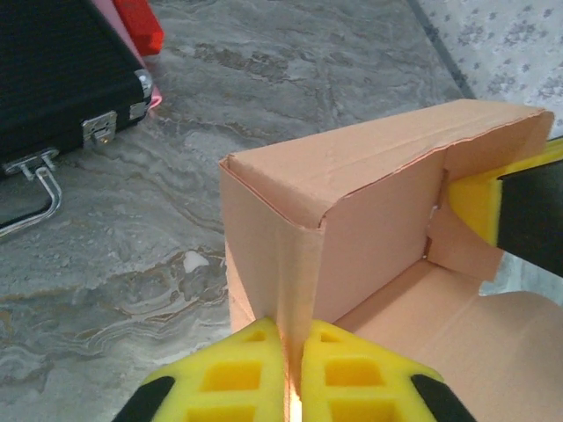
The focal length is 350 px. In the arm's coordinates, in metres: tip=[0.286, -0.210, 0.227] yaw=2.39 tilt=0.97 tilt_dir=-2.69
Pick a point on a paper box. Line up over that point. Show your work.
Paper box: at (345, 235)
Where the gripper would land: (162, 358)
Offset right in the image ≈ 0.044 m
Offset up in the image ≈ 0.049 m
Image right, in the arm's axes = (cos(yaw), sin(yaw)) = (cos(2.39), sin(2.39)) = (-0.731, 0.683)
Image up, in the arm's axes = (-sin(yaw), cos(yaw)) = (-0.683, -0.731)
Move = offset right × image right + offset up × image up = 0.044 × (-0.731, 0.683) + 0.049 × (-0.683, -0.731) = (-0.066, -0.006) m
Target = tip + move = (0.286, -0.210) + (-0.066, -0.006) = (0.220, -0.216) m
Distance to move = √((-0.066)² + (-0.006)²) = 0.066 m
Lined up before the move (within 0.02 m)? 0.066 ≥ 0.02, so no
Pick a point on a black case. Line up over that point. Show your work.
Black case: at (75, 87)
Where the gripper would land: (162, 358)
Offset right in the image ≈ -0.096 m
Offset up in the image ≈ 0.172 m
Image right, in the arm's axes = (cos(yaw), sin(yaw)) = (cos(2.39), sin(2.39)) = (-0.731, 0.683)
Image up, in the arm's axes = (-sin(yaw), cos(yaw)) = (-0.683, -0.731)
Move = offset right × image right + offset up × image up = -0.096 × (-0.731, 0.683) + 0.172 × (-0.683, -0.731) = (-0.047, -0.191) m
Target = tip + move = (0.286, -0.210) + (-0.047, -0.191) = (0.239, -0.401) m
Distance to move = √((-0.047)² + (-0.191)²) = 0.197 m
Lined up before the move (within 0.02 m)? 0.197 ≥ 0.02, so no
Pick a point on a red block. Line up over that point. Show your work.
Red block: at (142, 24)
Where the gripper would land: (162, 358)
Offset right in the image ≈ -0.069 m
Offset up in the image ≈ 0.291 m
Image right, in the arm's axes = (cos(yaw), sin(yaw)) = (cos(2.39), sin(2.39)) = (-0.731, 0.683)
Image up, in the arm's axes = (-sin(yaw), cos(yaw)) = (-0.683, -0.731)
Move = offset right × image right + offset up × image up = -0.069 × (-0.731, 0.683) + 0.291 × (-0.683, -0.731) = (-0.148, -0.260) m
Target = tip + move = (0.286, -0.210) + (-0.148, -0.260) = (0.138, -0.470) m
Distance to move = √((-0.148)² + (-0.260)²) = 0.299 m
Lined up before the move (within 0.02 m)? 0.299 ≥ 0.02, so no
